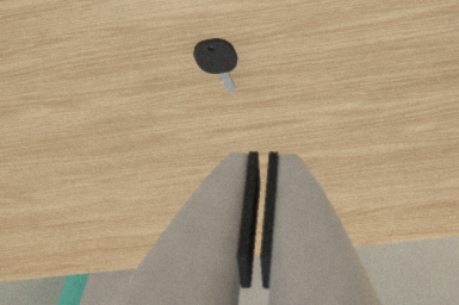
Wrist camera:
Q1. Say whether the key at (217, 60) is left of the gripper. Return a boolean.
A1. True

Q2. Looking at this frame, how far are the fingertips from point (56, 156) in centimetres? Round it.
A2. 41 centimetres.

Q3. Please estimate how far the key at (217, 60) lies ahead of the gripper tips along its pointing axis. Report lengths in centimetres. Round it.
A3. 22 centimetres.

